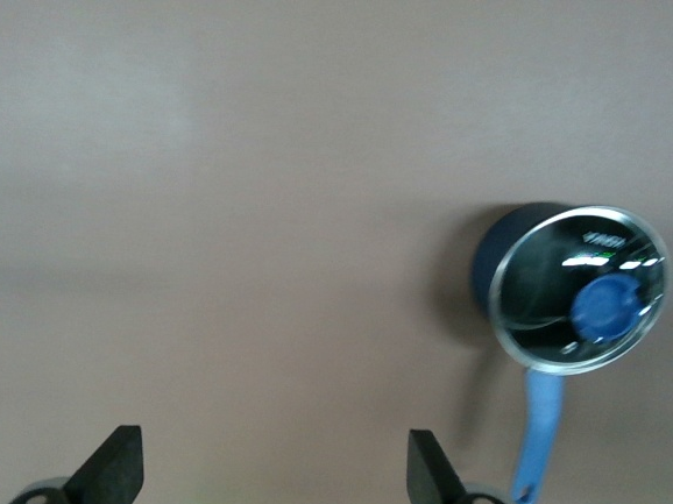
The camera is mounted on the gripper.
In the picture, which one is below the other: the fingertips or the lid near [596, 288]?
The fingertips
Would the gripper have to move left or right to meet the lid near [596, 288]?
Right
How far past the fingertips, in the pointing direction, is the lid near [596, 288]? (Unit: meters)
0.239m
